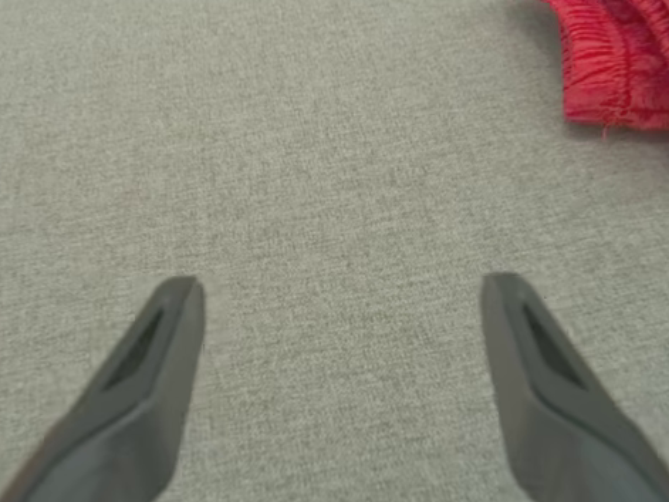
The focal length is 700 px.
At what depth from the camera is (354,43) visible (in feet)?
0.91

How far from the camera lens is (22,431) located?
0.17 meters

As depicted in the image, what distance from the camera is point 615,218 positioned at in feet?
0.68

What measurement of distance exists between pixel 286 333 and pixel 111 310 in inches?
2.01

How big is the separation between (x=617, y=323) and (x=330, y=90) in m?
0.13

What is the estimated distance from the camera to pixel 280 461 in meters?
0.17

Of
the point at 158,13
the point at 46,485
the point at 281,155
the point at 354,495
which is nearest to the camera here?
the point at 46,485

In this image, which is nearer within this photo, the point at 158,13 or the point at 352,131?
the point at 352,131

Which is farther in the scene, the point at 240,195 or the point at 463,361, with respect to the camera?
the point at 240,195

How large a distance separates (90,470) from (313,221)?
14.5 cm

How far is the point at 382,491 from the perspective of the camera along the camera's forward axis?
0.533 ft

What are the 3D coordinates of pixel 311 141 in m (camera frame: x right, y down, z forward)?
(-0.008, -0.037, 0.238)

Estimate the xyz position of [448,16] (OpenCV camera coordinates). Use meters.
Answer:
(0.046, -0.096, 0.286)

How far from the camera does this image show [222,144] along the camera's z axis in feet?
0.79

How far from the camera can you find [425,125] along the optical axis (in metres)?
0.24

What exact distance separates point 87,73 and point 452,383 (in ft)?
0.64

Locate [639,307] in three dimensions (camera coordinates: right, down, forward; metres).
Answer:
(0.080, 0.015, 0.187)

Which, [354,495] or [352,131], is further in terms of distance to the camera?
[352,131]

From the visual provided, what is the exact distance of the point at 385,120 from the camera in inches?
9.55

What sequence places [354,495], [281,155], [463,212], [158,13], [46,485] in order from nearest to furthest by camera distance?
[46,485] → [354,495] → [463,212] → [281,155] → [158,13]

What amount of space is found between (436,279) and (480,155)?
52mm

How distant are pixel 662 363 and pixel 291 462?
0.10 meters

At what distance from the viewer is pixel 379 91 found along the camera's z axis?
0.835 ft
